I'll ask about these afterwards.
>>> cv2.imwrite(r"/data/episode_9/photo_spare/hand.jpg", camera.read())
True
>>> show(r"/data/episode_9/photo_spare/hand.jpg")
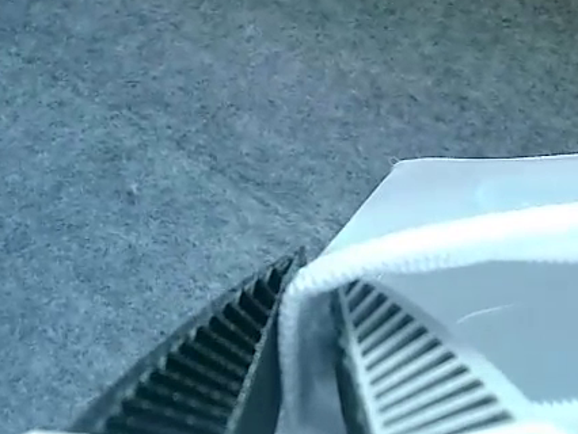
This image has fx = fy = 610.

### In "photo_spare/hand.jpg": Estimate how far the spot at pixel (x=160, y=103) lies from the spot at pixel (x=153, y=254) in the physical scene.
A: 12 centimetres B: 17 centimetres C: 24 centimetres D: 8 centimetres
D: 8 centimetres

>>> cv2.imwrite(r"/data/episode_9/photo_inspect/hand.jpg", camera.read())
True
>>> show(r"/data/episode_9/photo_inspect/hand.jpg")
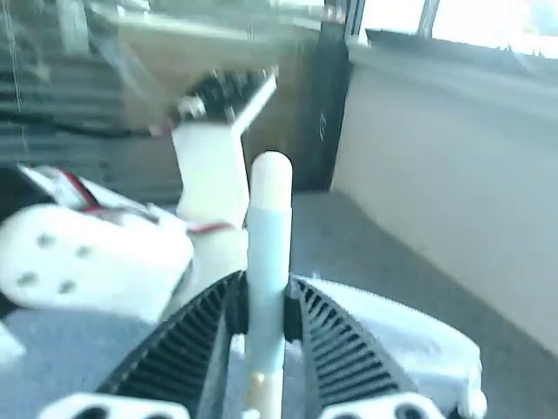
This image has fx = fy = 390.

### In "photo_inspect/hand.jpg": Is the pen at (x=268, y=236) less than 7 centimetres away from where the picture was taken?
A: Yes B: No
B: No

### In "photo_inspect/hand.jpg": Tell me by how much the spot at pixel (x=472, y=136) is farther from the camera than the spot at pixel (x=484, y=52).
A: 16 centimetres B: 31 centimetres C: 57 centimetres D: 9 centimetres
D: 9 centimetres

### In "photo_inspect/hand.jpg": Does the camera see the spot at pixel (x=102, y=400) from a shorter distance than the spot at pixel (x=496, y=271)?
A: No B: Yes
B: Yes

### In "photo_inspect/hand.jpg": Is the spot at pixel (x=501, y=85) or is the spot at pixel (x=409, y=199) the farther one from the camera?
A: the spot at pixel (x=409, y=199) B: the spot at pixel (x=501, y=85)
A: the spot at pixel (x=409, y=199)

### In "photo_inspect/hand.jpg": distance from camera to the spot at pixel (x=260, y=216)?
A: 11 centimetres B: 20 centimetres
A: 11 centimetres

